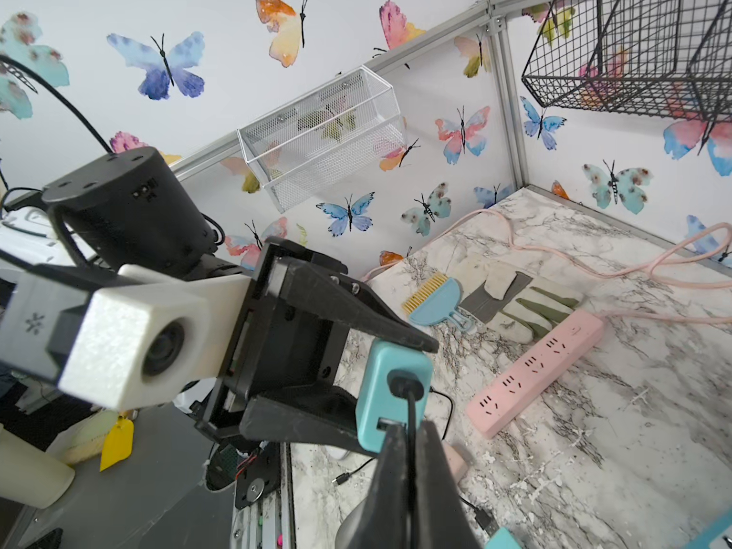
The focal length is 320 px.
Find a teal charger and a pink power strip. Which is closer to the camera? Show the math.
Teal charger: at (392, 357), depth ≈ 12.9 cm
Pink power strip: at (522, 383), depth ≈ 43.5 cm
Depths: 12.9 < 43.5
Answer: teal charger
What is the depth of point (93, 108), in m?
0.543
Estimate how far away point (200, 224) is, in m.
0.189
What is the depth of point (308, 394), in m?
0.166
